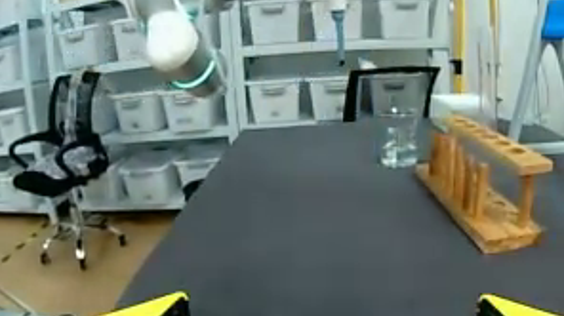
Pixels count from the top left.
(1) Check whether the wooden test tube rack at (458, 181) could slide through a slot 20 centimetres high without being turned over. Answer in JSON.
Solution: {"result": true}
